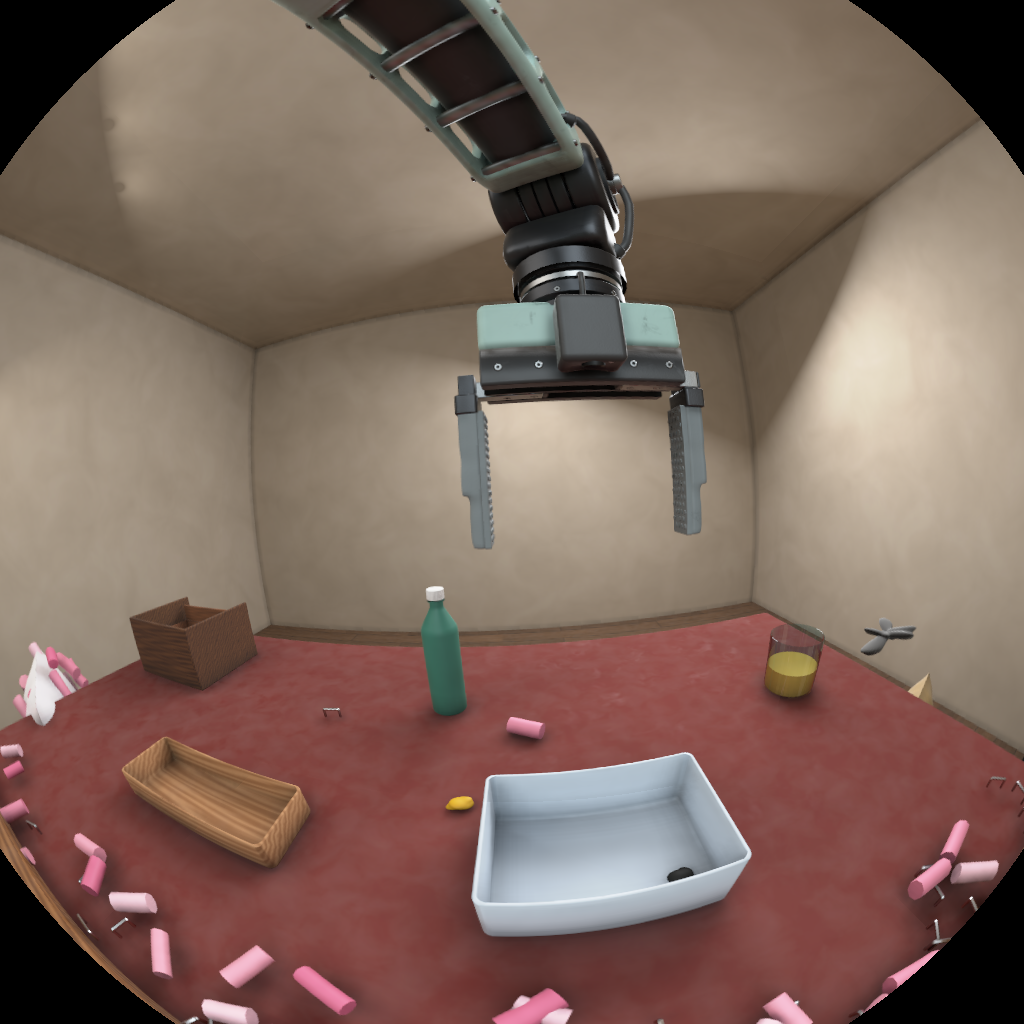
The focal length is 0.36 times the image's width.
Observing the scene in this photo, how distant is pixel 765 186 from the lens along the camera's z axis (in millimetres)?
1018

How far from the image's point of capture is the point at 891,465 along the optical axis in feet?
3.98

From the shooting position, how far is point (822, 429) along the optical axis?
1.77 meters

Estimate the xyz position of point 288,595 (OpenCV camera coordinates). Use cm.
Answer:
(-198.7, 74.2, 281.4)

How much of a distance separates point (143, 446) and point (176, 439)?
323 mm

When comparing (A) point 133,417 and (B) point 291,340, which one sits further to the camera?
(B) point 291,340

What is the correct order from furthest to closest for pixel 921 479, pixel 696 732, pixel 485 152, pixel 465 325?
pixel 465 325
pixel 921 479
pixel 696 732
pixel 485 152

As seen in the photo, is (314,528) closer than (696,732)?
No

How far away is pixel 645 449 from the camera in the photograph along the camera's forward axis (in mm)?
2667

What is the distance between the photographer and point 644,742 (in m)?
0.43

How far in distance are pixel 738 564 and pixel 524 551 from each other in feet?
6.03

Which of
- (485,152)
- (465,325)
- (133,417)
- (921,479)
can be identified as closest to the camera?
(485,152)

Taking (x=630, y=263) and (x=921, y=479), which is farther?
(x=630, y=263)

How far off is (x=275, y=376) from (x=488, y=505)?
3.47m

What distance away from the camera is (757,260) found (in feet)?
5.62

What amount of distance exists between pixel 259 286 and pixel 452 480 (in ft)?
6.68

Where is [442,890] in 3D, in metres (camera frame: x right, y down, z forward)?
(-0.066, 0.360, 0.214)

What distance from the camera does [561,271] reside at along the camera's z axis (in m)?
0.17

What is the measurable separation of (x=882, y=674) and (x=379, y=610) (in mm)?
3546

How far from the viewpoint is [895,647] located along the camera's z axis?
3.683ft

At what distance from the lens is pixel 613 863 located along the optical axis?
235mm

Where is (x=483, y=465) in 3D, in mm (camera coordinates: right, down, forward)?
(-15, -25, 195)

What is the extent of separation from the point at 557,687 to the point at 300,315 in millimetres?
3067
